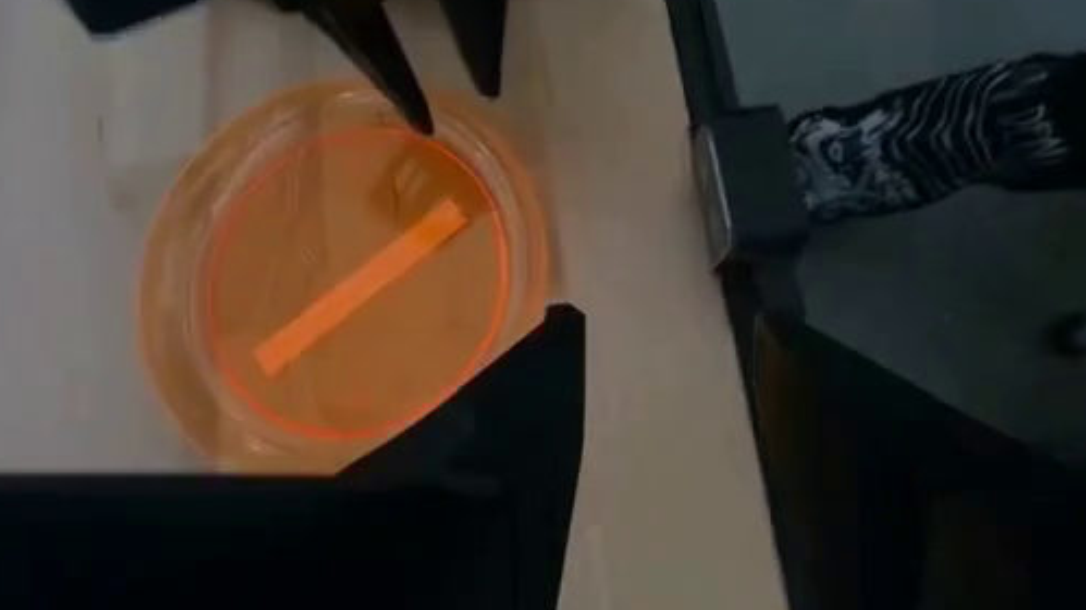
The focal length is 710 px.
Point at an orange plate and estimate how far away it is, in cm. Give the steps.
Position in the image: (331, 273)
Edges: (157, 382), (507, 148)
Size in the image = √((507 - 157)² + (382 - 148)²) = 421 px
Actual size ≈ 15.0 cm
Distance = focal length · actual size / size in the image = 710 · 15.0 / 421 = 25.3 cm
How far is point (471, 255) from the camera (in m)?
0.26
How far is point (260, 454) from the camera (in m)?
0.24
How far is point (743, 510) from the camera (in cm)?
23.2
